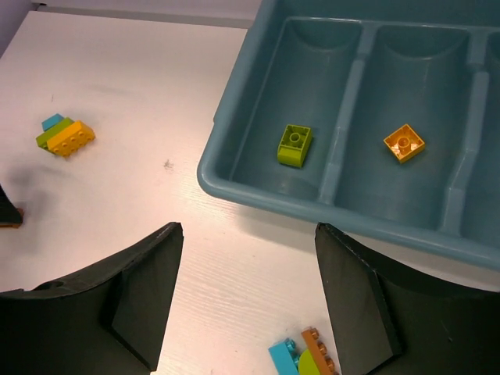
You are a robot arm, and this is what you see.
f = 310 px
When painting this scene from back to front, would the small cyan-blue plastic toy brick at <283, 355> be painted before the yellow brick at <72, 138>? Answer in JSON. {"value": "no"}
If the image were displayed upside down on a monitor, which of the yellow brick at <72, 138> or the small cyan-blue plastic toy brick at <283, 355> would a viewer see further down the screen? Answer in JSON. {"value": "the yellow brick"}
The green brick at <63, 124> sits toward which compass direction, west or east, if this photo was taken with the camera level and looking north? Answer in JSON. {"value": "west"}
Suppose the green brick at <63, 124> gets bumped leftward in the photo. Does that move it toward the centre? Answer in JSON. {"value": "no"}
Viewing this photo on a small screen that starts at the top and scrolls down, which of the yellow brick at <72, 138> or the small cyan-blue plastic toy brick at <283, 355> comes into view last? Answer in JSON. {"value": "the small cyan-blue plastic toy brick"}
